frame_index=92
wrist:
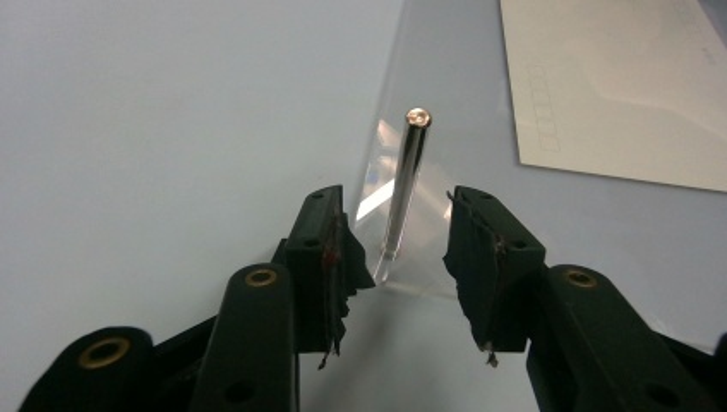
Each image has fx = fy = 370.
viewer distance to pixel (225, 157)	16.4 cm.
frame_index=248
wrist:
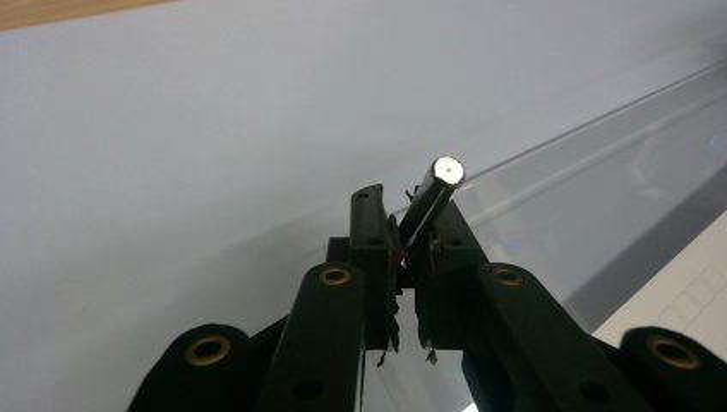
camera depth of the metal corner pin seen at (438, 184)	7.7 cm.
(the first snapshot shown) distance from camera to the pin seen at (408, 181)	10.5 cm.
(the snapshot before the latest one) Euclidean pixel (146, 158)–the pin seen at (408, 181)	12.2 cm.
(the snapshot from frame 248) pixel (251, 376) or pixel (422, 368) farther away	Pixel (422, 368).
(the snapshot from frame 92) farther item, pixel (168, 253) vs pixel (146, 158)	Pixel (146, 158).
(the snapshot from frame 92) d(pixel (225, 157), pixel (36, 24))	14.8 cm.
